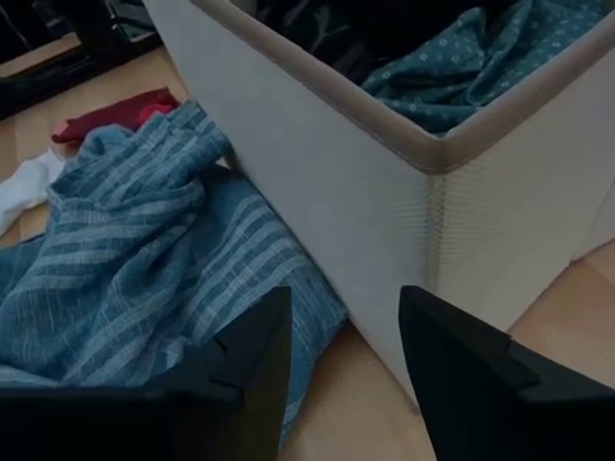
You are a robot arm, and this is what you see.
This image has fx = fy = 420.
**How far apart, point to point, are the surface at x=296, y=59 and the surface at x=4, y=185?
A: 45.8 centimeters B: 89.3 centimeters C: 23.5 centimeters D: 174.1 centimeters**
A

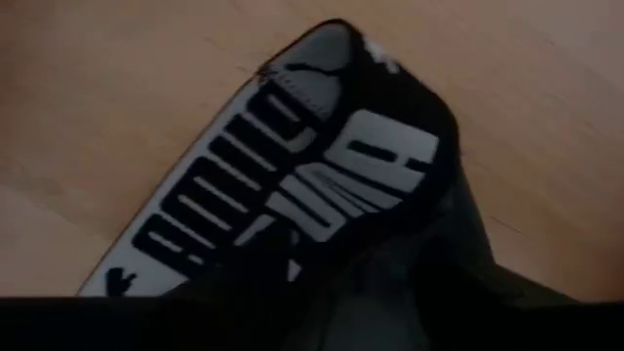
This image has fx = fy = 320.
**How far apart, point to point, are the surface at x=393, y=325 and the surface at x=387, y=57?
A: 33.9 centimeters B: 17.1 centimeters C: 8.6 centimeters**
C

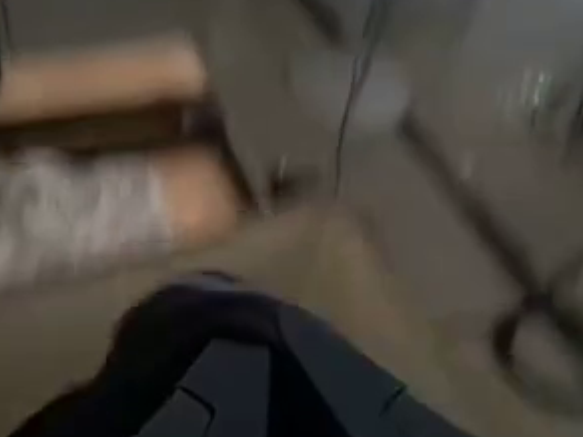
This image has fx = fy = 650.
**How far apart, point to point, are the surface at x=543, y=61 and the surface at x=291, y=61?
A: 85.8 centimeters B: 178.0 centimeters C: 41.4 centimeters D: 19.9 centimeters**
A

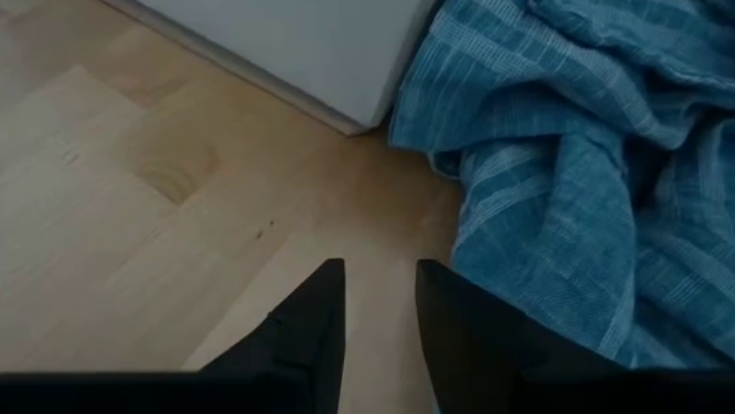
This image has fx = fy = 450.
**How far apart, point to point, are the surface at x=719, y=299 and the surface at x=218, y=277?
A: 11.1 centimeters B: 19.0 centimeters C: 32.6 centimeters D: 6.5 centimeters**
B

